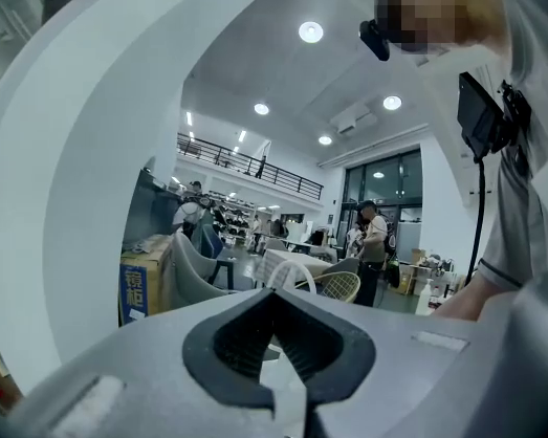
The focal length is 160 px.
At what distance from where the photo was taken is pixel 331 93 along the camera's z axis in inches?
147.65

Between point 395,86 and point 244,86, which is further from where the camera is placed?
point 244,86

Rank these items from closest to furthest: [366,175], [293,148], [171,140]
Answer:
[171,140] → [366,175] → [293,148]

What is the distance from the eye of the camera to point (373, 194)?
522.4 cm

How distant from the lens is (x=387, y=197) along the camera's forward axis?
4.735 meters

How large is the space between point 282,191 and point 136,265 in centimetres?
604.2

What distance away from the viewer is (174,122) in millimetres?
2360

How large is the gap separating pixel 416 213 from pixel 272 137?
5.855 m

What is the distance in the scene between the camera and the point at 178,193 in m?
1.376

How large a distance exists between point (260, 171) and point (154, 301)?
5916 mm

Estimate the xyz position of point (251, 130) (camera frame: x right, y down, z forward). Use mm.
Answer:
(-879, -3584, 5812)

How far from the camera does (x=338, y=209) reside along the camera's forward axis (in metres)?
6.127

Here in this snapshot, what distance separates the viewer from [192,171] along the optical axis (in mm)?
5100

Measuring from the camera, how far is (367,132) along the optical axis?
4695mm

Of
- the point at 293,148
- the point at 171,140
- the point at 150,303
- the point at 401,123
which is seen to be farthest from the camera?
the point at 293,148

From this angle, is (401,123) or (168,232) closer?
(168,232)

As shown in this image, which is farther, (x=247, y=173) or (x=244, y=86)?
(x=247, y=173)

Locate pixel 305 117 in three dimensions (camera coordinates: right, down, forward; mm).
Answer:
(1128, -3547, 4910)

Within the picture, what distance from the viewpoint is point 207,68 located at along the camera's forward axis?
3412mm

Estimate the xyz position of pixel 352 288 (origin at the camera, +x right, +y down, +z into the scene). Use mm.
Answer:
(437, 391, 800)

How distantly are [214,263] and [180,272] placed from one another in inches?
15.23

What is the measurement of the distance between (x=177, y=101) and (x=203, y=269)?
2.906 m

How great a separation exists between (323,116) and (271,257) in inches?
202.81
